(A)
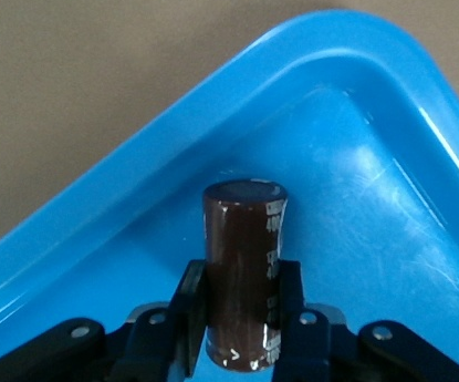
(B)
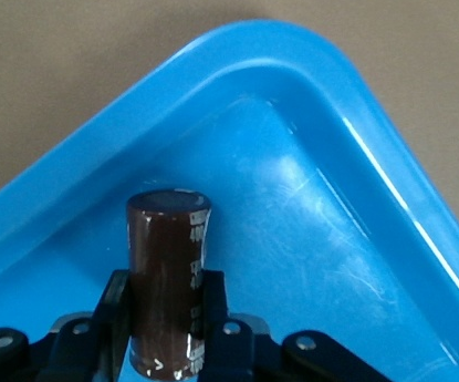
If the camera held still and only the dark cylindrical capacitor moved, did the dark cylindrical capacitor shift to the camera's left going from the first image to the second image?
yes

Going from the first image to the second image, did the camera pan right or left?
right

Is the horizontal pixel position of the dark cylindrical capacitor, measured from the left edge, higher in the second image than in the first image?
no

